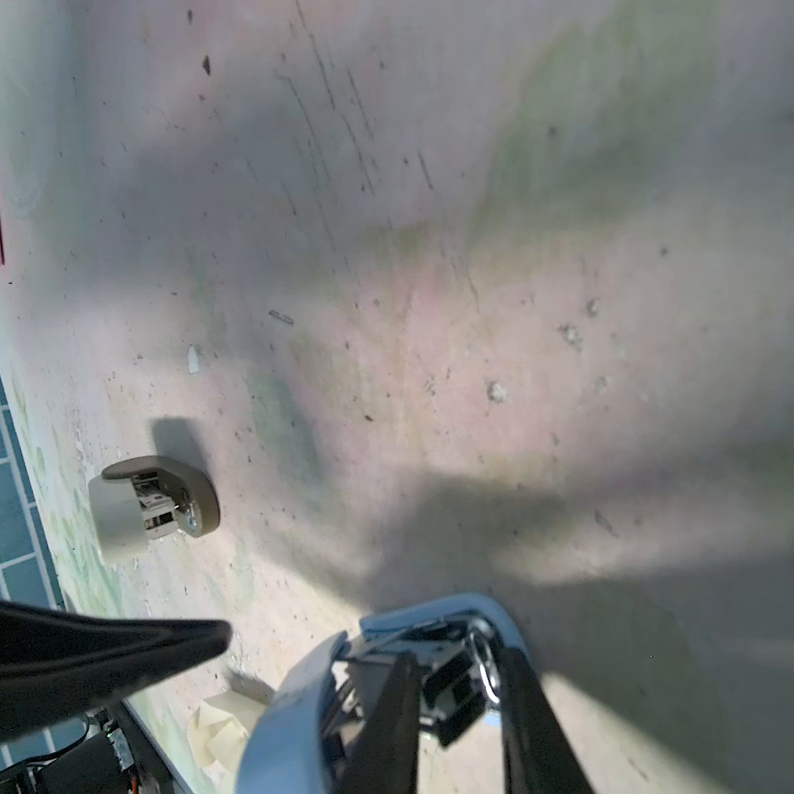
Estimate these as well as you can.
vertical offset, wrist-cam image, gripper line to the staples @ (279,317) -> Up: 5.0 cm
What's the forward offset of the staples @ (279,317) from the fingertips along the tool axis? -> 7.4 cm
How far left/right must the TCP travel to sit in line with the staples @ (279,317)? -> Left: 5.1 cm
